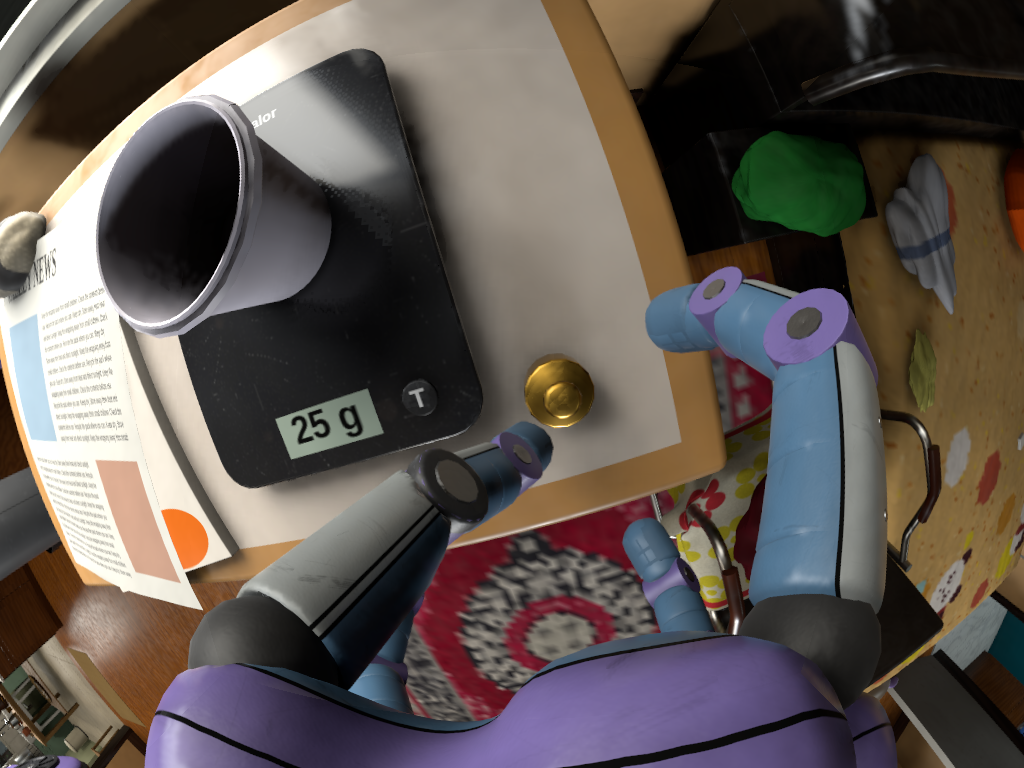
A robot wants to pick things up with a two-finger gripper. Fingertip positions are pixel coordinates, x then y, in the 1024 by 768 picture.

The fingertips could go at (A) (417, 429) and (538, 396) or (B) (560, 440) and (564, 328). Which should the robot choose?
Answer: B

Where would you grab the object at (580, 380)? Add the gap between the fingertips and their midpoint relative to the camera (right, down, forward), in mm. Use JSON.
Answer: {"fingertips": [[506, 408], [605, 363]], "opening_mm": 55, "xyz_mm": [22, 1, 215]}

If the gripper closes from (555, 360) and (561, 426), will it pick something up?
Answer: Yes

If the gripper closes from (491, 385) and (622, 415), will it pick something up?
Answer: Yes

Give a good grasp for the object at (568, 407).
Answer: [[519, 408], [599, 378]]

